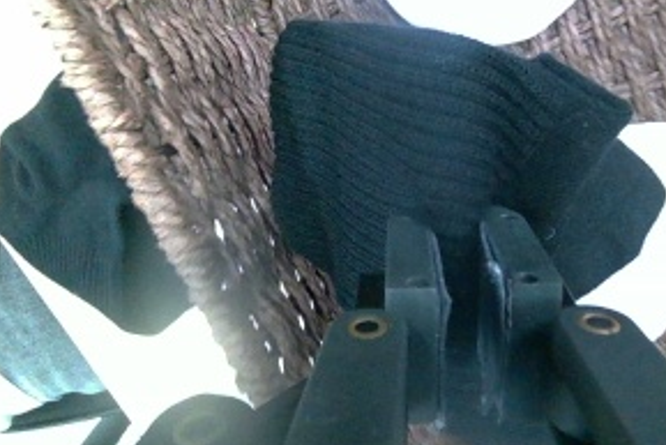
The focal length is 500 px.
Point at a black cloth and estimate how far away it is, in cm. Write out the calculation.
Position in the image: (67, 215)
Endpoints: (14, 124), (132, 330)
Apparent size = √((132 - 14)² + (330 - 124)²) = 237 px
Real size ≈ 11.3 cm
Distance = focal length · real size / apparent size = 500 · 11.3 / 237 = 23.8 cm
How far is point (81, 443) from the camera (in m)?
0.579
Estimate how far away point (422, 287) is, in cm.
7.8
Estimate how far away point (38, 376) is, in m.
0.398
